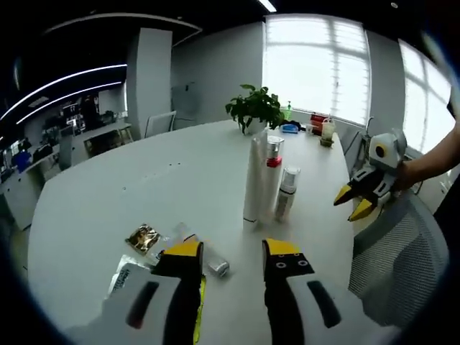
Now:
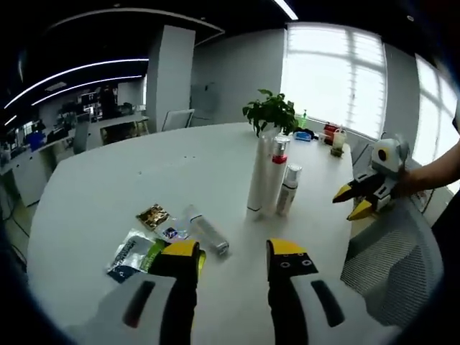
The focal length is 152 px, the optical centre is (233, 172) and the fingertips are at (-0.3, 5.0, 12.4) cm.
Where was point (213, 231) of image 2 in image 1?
[210, 250]
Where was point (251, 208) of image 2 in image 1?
[248, 219]
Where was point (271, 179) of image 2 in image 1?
[267, 184]
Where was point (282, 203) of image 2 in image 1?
[280, 210]
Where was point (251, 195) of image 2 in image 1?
[246, 205]
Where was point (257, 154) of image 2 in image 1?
[250, 159]
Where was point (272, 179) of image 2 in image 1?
[268, 183]
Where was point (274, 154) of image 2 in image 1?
[268, 157]
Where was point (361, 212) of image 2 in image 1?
[362, 212]
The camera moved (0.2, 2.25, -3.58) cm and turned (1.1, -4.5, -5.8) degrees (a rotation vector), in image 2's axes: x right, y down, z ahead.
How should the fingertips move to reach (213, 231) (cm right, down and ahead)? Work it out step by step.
Same point in image 1: (210, 250)
Lens distortion: too large to triangulate
Depth ~ 24.4 cm
Right of the camera ~ -3.4 cm
Down from the camera ~ 10.2 cm
Offset = (right, down, depth) - fingertips = (-3.4, 10.2, 24.4) - (-0.3, 5.0, 12.4) = (-3.1, 5.2, 12.0) cm
Between the fingers? no
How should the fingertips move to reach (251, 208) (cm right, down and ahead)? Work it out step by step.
Same point in image 1: (248, 219)
Lens distortion: too large to triangulate
Depth ~ 29.9 cm
Right of the camera = (x - centre x) * depth / focal length = (251 - 233) * 29.9 / 152 = 3.5 cm
Down from the camera = (y - centre y) * depth / focal length = (208 - 172) * 29.9 / 152 = 7.1 cm
Offset = (right, down, depth) - fingertips = (3.5, 7.1, 29.9) - (-0.3, 5.0, 12.4) = (3.8, 2.1, 17.5) cm
Between the fingers? no
